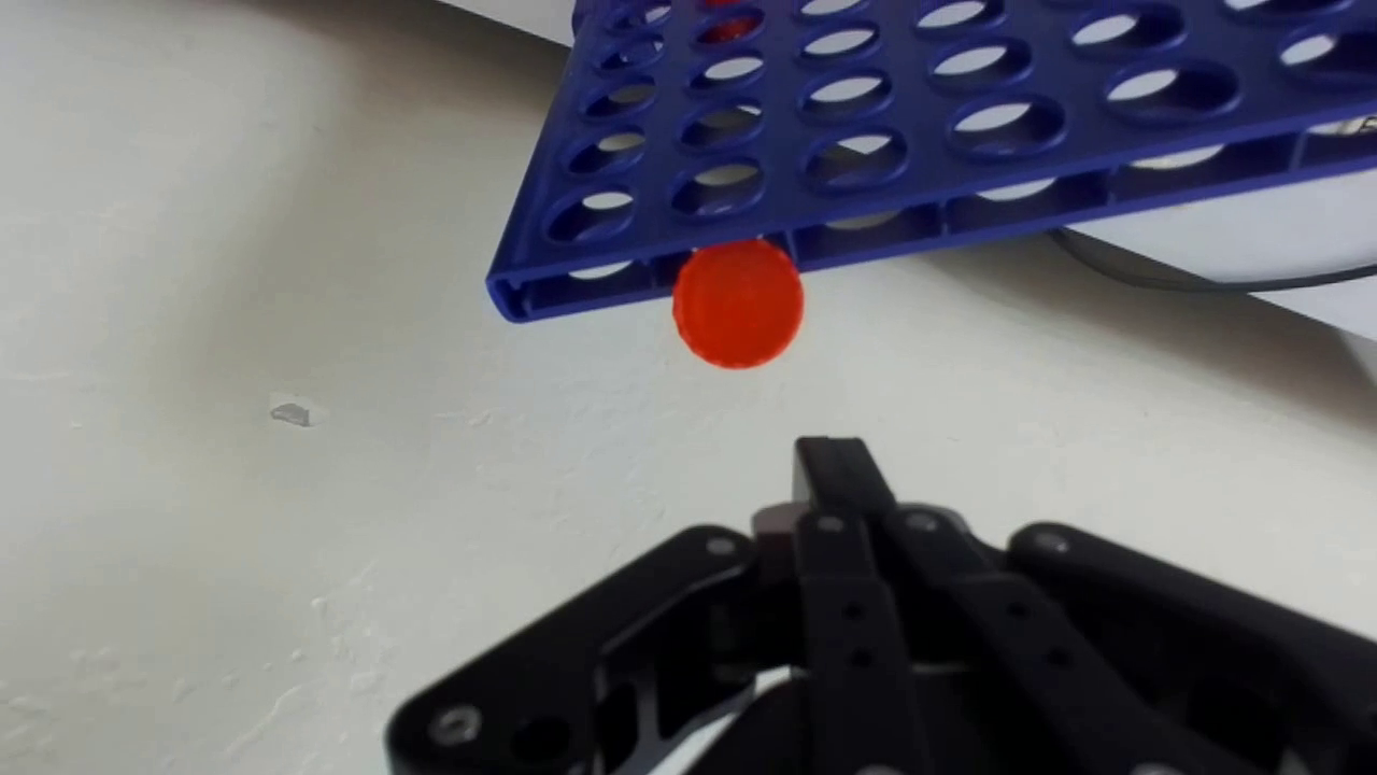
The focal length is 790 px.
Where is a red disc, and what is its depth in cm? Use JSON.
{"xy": [737, 304], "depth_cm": 18.8}
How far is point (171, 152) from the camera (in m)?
0.339
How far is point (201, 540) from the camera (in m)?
0.251
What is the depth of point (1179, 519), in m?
0.452
